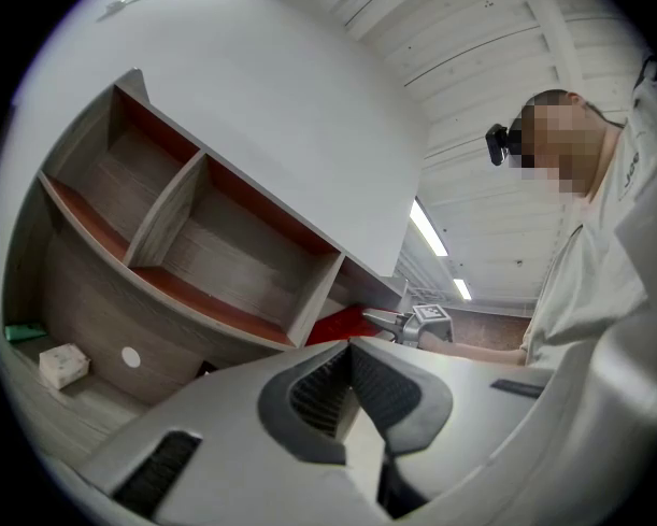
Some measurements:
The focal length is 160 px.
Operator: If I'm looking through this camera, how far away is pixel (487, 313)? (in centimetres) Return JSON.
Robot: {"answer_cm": 299}
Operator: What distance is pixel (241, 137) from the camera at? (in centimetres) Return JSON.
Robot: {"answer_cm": 32}
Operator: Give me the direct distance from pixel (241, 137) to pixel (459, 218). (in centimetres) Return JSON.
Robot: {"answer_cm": 240}
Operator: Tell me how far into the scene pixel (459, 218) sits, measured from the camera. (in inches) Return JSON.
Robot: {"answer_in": 67}
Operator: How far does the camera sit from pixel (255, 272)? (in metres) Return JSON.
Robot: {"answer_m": 0.34}
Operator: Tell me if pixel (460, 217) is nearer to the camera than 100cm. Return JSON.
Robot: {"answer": false}
